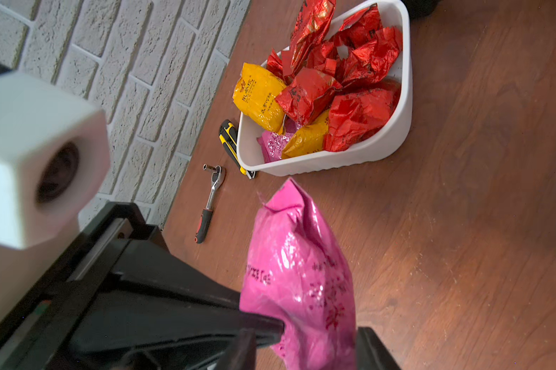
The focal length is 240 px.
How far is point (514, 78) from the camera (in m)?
0.218
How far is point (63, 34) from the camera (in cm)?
43.3
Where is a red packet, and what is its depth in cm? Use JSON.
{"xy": [307, 96], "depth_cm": 25.1}
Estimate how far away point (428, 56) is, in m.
0.271
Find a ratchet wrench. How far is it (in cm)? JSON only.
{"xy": [218, 171], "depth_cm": 47.7}
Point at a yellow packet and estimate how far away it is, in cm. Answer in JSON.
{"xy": [260, 85], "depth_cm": 31.8}
